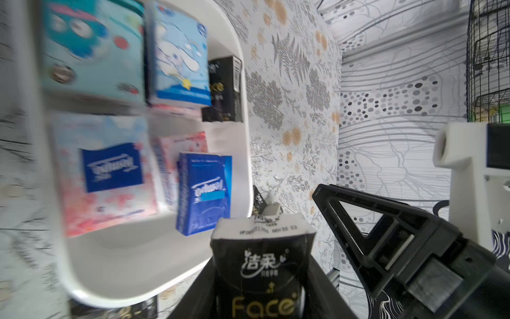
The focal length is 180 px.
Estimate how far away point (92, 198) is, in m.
0.12
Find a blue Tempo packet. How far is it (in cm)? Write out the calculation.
Location: (204, 190)
Edge pixels: (203, 231), (205, 153)
Size in pixels = sqrt((205 - 203)**2 + (231 - 153)**2) = 78 px
Real size ~ 7.3 cm
Depth = focal length * real size / size in pixels = 180 * 7.3 / 78 = 16.8 cm
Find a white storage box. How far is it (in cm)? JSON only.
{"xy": [245, 154], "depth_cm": 22.5}
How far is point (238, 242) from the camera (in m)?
0.07
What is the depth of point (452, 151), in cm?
14.1
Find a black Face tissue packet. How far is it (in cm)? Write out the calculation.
Location: (262, 262)
Edge pixels: (214, 266), (307, 266)
Size in pixels = 307 - 214 = 93 px
Real size ~ 3.8 cm
Depth = focal length * real size / size in pixels = 180 * 3.8 / 93 = 7.4 cm
